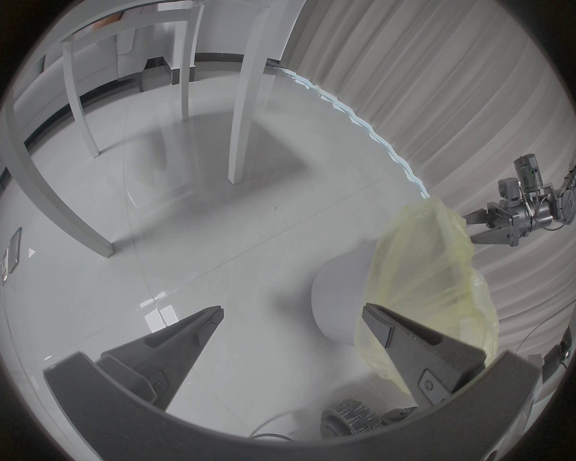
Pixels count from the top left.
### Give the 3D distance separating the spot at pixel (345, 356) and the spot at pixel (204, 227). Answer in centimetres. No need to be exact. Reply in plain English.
The vector from the spot at pixel (345, 356) to the spot at pixel (204, 227) has a length of 42 centimetres.

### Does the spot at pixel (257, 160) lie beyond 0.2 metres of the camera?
Yes.

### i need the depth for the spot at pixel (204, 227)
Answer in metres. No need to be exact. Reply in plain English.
Measured from the camera, the spot at pixel (204, 227) is 0.30 metres away.

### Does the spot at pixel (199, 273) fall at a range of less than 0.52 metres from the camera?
Yes.

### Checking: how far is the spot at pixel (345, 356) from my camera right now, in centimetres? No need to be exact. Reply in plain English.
Relative to the camera, the spot at pixel (345, 356) sits at a depth of 27 centimetres.

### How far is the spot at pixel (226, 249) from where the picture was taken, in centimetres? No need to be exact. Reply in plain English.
In this image, the depth of the spot at pixel (226, 249) is roughly 30 centimetres.

